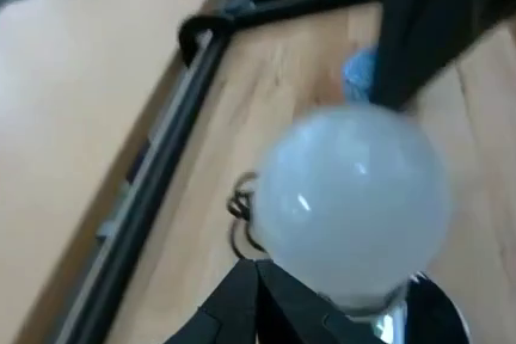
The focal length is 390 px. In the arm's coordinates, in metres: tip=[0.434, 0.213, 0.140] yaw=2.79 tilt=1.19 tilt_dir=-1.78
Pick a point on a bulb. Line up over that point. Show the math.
Bulb: at (354, 206)
Going straight down, the gripper lands: below the picture
Gap right in the picture ~ 0.032 m
Gap up in the picture ~ 0.018 m
Picture right, in the arm's axes = (cos(yaw), sin(yaw)) = (cos(2.79), sin(2.79)) = (-0.939, 0.344)
Picture up, in the arm's axes = (-sin(yaw), cos(yaw)) = (-0.344, -0.939)
Move = gap right * picture right + gap up * picture up = 0.032 * (-0.939, 0.344) + 0.018 * (-0.344, -0.939) = (-0.036, -0.006) m
Goal = tip + move = (0.434, 0.213) + (-0.036, -0.006) = (0.398, 0.207) m
Length of the move = sqrt((-0.036)**2 + (-0.006)**2) = 0.036 m
Lined up already (within 0.02 m)? 0.036 >= 0.02, so no
